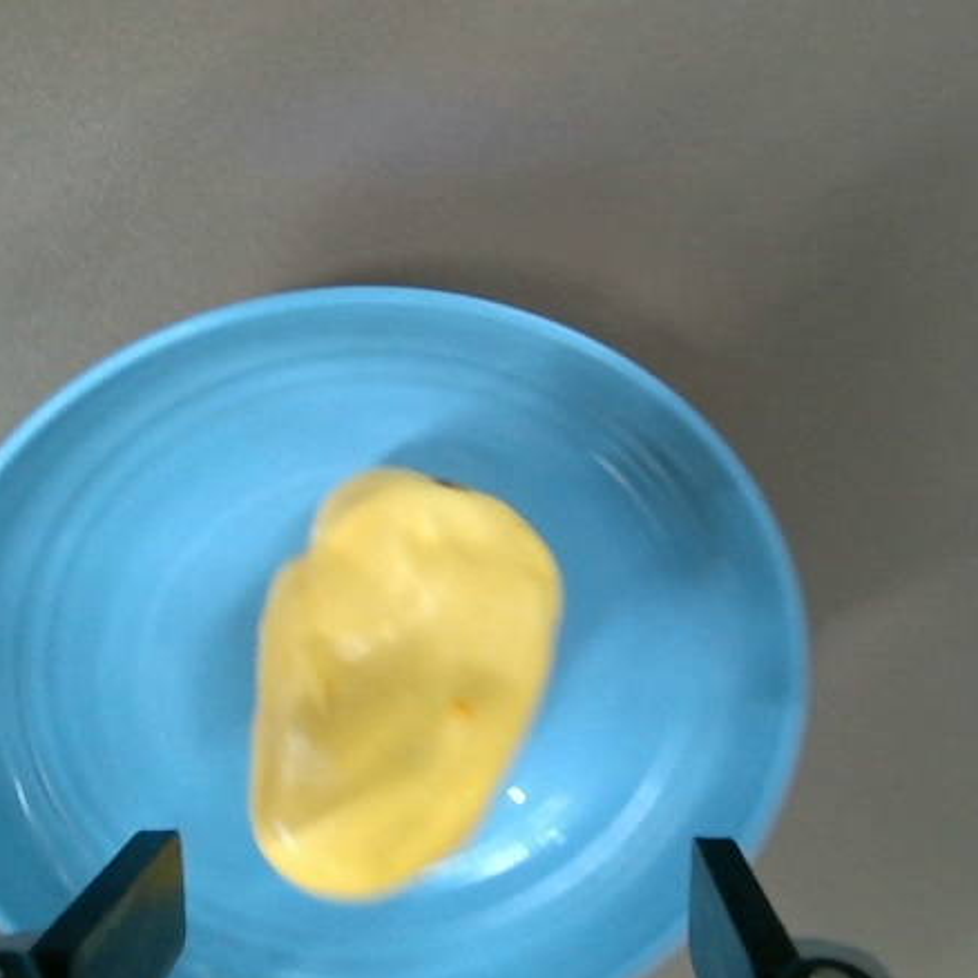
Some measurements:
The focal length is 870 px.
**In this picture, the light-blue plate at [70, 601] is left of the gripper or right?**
Left

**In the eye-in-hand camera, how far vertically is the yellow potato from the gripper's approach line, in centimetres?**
Up 3.3 centimeters

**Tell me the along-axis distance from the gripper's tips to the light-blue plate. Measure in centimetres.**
3.5 centimeters

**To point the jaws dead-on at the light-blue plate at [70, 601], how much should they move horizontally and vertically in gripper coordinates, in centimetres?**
Left 8.5 centimeters / up 4.2 centimeters

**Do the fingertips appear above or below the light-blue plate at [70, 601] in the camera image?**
Below

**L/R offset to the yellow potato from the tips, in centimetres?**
Left 0.6 centimeters

